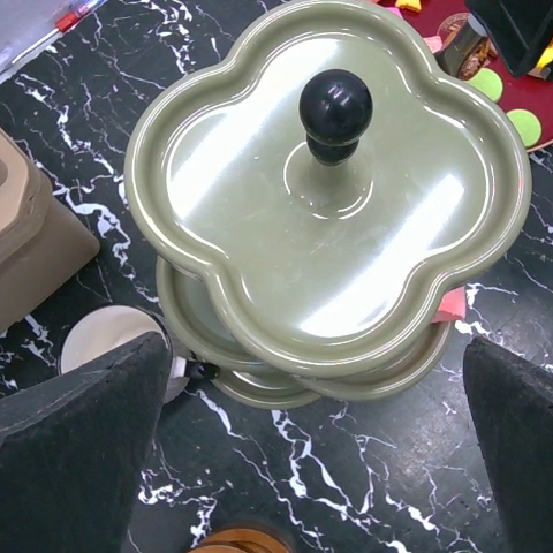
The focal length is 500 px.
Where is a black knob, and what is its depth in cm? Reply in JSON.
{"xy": [335, 97], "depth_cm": 18.7}
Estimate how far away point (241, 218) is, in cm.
25.3
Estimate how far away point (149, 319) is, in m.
0.388
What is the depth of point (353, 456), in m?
0.469
